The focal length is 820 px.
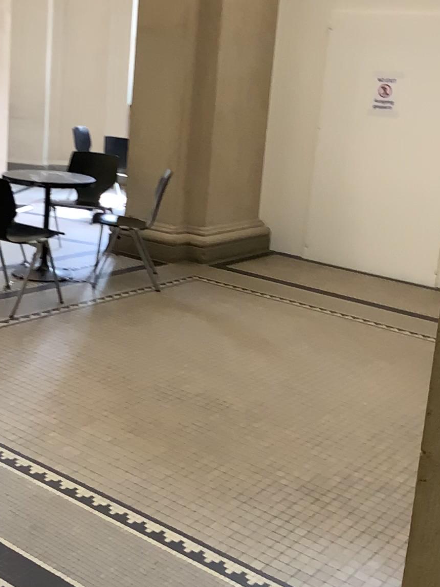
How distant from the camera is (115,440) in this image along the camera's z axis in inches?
132

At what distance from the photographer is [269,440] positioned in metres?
3.49

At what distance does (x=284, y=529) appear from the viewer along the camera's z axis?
9.26 feet

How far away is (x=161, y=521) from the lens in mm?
2791

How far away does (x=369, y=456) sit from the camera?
3432 mm

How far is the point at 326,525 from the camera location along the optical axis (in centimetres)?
287

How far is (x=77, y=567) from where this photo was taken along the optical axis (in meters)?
2.50

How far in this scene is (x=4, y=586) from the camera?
238 centimetres

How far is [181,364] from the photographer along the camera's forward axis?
4.30m
